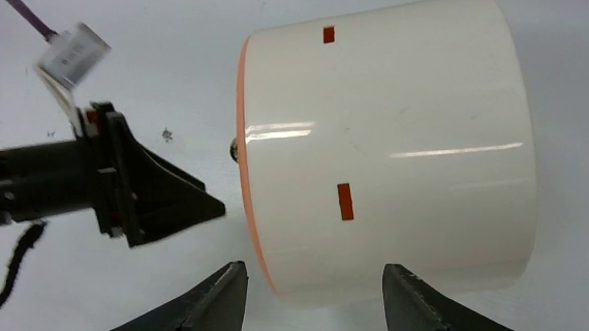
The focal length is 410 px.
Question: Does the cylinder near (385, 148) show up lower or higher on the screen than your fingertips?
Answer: higher

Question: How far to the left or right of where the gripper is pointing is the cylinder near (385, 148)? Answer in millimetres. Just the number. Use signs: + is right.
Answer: 41

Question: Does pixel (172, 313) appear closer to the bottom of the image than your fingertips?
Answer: yes

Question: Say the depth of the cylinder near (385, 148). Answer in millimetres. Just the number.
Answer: 233

